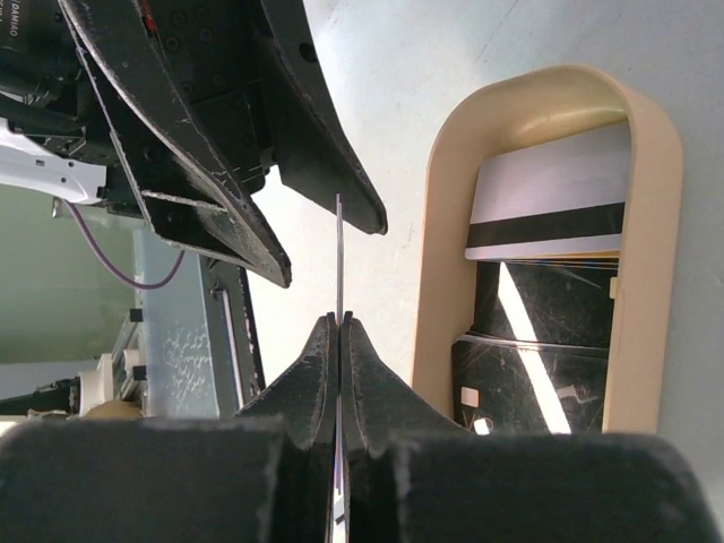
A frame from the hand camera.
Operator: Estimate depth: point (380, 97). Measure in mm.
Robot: 348 mm
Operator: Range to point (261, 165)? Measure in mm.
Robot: 232 mm
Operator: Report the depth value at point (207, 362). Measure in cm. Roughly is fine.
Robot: 63 cm
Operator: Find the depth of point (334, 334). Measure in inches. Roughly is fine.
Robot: 5 in
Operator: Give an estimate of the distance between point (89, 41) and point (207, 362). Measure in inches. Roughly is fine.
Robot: 21 in
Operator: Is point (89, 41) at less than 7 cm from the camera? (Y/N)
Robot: N
